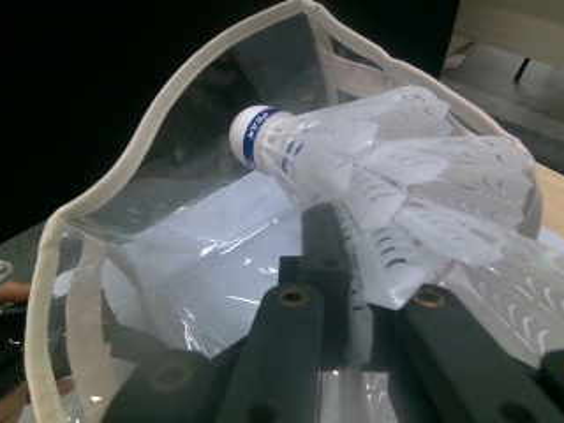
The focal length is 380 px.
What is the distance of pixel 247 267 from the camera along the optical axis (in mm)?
373

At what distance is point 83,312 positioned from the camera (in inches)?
8.36

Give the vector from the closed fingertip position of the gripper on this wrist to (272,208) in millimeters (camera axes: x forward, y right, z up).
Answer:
(305, -25, 9)

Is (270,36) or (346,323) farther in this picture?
(270,36)

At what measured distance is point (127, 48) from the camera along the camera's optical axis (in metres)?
0.805

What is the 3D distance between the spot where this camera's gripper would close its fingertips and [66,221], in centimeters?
13.2

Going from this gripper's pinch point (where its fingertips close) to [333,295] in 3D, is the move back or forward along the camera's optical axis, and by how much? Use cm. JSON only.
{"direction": "back", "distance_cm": 3.6}

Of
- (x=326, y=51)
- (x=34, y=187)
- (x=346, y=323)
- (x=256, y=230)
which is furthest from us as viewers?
(x=34, y=187)

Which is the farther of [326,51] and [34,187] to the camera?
[34,187]

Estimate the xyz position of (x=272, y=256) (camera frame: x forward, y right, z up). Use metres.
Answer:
(0.375, -0.009, -0.044)

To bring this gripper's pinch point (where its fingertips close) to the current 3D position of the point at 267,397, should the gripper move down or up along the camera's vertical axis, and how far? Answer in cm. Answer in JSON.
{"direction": "down", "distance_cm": 1.8}

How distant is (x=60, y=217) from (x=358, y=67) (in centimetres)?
20.0

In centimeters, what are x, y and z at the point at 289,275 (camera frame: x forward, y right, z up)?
(8.4, 0.2, -1.4)

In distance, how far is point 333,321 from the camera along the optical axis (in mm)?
77

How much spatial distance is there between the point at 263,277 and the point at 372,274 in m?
0.291

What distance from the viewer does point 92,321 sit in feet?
0.712

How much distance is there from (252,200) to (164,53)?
57.9 cm

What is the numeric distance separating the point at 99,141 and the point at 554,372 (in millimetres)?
997

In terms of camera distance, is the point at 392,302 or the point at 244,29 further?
the point at 244,29

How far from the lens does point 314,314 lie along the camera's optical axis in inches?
2.54

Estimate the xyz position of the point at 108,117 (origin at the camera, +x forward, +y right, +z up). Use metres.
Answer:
(0.884, -0.390, 0.214)

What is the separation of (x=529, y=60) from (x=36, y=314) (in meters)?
2.062

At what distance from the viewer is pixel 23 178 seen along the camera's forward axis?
2.920ft

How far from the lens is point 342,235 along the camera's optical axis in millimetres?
91

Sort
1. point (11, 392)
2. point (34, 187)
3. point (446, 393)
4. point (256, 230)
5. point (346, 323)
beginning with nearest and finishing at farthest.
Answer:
point (446, 393) → point (346, 323) → point (11, 392) → point (256, 230) → point (34, 187)

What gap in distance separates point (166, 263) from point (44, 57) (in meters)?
0.596

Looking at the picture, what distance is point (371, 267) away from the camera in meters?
0.078
